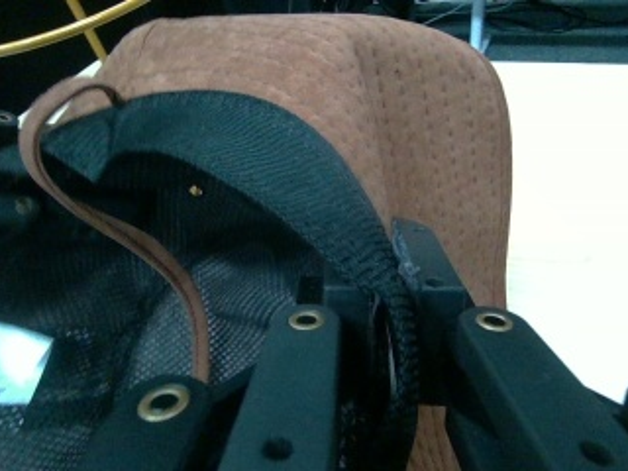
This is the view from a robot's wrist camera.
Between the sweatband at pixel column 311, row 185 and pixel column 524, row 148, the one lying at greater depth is pixel column 524, row 148.
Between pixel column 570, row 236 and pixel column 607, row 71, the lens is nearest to pixel column 570, row 236.
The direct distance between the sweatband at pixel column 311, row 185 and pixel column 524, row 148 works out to 31.7 cm.
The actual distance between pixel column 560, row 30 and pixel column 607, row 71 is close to 154.0 cm.
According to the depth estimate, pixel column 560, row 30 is 161.3 cm from the camera.
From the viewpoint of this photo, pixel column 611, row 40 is 151.9 cm away.
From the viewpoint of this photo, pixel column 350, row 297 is 8.2 cm away.
